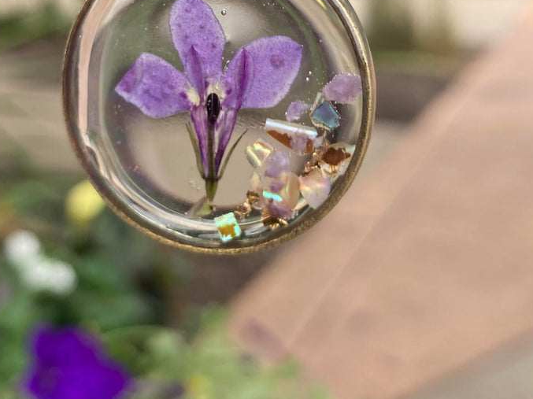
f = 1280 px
Query: How far away does the iridescent glitter piece near [294, 136] sit from the point where this was shot, in m?
Result: 0.119
Query: What is the depth value of the bronze pendant frame, in m?
Result: 0.120
Query: Let me know the depth of the purple flower near [209, 79]. Answer in m.
Result: 0.120
Query: Depth to the round glass pendant near [219, 90], please. Answer in m.
Result: 0.119
Query: is the point at [220, 147] closer than 0.2 metres to the camera
(yes/no)
Result: Yes.
Query: Roughly how far is the bronze pendant frame near [348, 27] from the point at [220, 147] in the actual scene, in m?
Result: 0.016
